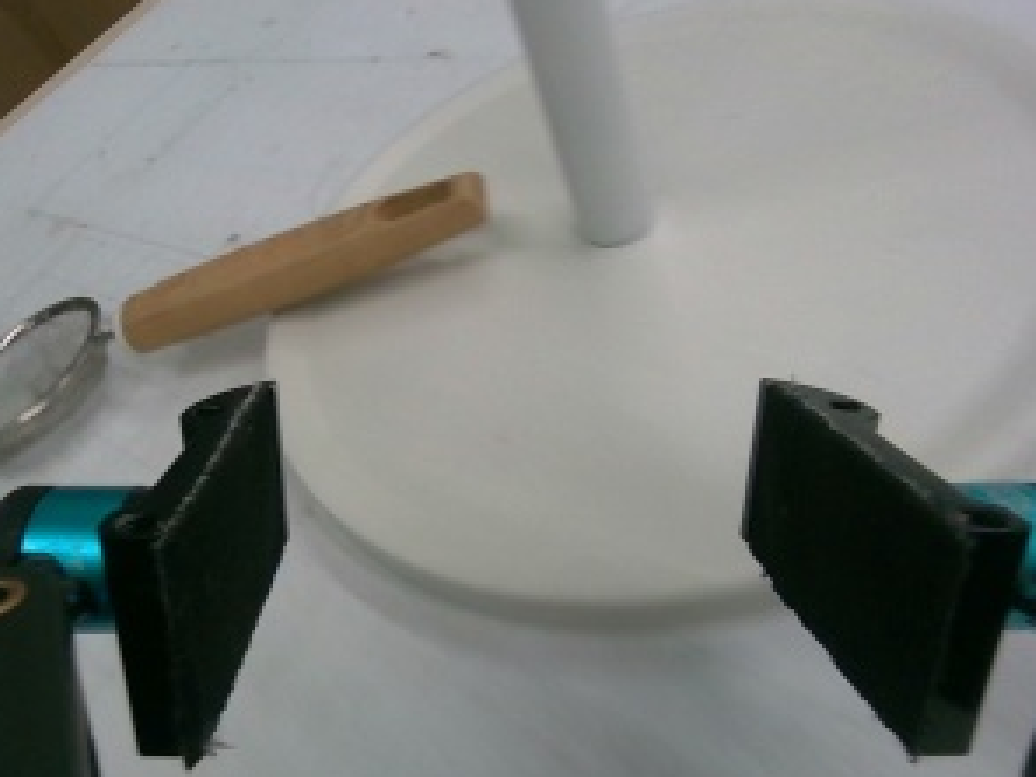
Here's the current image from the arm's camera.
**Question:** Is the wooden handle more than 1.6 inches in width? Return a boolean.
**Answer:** false

